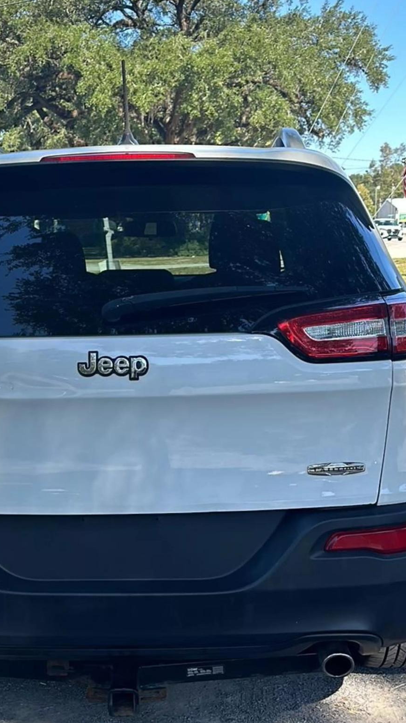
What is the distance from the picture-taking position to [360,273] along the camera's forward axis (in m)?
2.38

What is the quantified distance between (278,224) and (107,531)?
969 millimetres

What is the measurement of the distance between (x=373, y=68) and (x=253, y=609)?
128 ft

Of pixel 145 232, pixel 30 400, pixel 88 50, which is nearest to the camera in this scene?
pixel 30 400

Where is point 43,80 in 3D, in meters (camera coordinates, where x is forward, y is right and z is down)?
(34.89, -6.26, -10.93)

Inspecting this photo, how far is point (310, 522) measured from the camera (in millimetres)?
2276

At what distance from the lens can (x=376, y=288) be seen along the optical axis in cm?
236

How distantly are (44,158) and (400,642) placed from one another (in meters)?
1.65

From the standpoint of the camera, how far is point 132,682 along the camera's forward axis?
2.43 metres

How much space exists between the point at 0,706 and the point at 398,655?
134cm

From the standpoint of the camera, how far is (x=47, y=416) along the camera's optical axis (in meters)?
2.22

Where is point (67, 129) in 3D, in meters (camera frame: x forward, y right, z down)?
(36.79, -5.63, -9.53)

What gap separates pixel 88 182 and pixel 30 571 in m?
1.06

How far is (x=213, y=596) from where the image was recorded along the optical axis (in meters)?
2.25

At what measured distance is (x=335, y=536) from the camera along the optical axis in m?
2.27

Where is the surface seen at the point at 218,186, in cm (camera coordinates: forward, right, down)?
(249, 4, -48)

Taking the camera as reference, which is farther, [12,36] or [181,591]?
[12,36]

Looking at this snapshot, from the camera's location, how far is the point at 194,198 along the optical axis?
8.19ft

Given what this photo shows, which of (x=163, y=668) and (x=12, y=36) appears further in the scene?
(x=12, y=36)

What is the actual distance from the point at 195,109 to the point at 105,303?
31235 millimetres

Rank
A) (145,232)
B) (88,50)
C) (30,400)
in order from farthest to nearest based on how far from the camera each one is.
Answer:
(88,50), (145,232), (30,400)

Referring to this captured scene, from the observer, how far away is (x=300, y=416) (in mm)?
2250

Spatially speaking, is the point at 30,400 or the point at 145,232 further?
the point at 145,232
